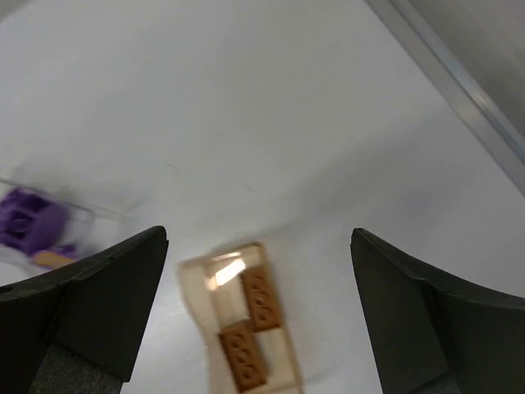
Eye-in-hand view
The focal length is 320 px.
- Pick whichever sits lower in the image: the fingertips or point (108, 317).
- Point (108, 317).
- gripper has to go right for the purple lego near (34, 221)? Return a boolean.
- False
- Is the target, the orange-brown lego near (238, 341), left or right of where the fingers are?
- Left.
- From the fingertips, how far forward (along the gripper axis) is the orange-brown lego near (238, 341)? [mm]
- ~18 mm.
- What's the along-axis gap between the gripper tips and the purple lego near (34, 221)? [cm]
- ~12.0 cm.
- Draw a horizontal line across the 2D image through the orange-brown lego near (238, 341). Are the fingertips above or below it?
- Above.
